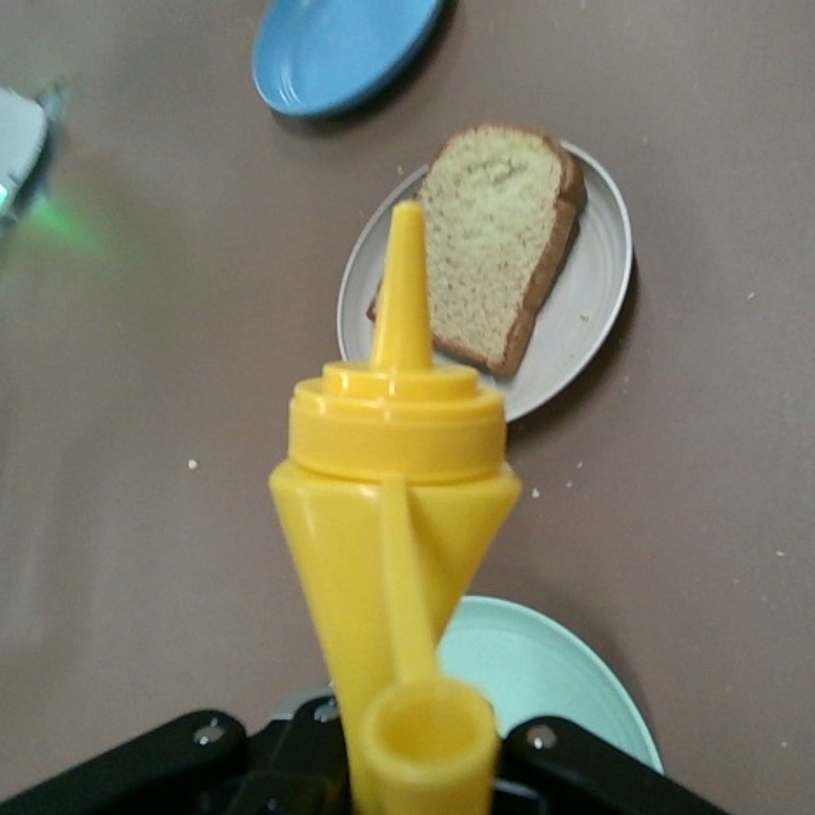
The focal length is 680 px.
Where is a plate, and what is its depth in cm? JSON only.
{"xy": [581, 311], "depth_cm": 38.9}
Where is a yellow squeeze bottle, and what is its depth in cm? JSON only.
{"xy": [395, 490], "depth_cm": 10.8}
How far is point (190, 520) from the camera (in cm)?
50.3
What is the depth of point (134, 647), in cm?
49.1
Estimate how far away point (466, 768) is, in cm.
9.2
